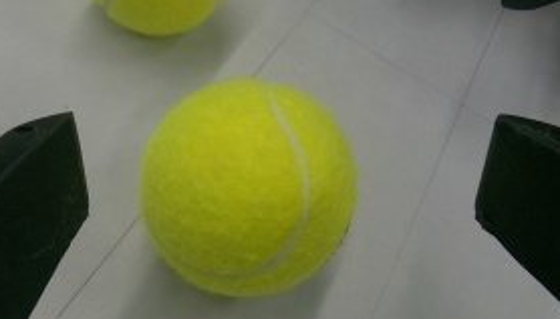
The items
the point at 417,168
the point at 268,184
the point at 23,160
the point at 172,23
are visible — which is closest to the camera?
the point at 23,160

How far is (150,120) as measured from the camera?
0.582 ft

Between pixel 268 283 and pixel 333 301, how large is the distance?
0.170 ft

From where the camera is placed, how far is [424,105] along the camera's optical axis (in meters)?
0.221

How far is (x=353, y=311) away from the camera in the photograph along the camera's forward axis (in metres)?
0.161

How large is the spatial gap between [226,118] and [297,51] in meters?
0.115

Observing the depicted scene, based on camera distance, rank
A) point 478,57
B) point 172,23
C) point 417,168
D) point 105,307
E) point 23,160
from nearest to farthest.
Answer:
point 23,160 → point 105,307 → point 172,23 → point 417,168 → point 478,57

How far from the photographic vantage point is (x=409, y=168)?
200 mm

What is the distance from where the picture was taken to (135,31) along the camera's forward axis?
19.7cm

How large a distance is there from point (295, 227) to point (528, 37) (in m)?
0.231

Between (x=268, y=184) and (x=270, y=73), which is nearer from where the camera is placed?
(x=268, y=184)

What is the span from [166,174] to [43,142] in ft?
0.125

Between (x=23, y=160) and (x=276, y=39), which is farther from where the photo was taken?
(x=276, y=39)

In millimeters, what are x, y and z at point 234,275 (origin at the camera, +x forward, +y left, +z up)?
(114, 12, -31)

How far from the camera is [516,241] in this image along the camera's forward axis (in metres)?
0.085

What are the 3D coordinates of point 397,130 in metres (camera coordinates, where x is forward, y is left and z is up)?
(0.209, -0.055, 0.014)

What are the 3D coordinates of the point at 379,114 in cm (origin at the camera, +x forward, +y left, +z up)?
(21.1, -4.7, 2.1)

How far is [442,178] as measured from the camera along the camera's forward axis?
0.202 m

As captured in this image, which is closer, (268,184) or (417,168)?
(268,184)

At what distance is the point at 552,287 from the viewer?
0.078m

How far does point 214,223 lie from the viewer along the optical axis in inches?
4.22

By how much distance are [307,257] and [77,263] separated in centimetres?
8.1
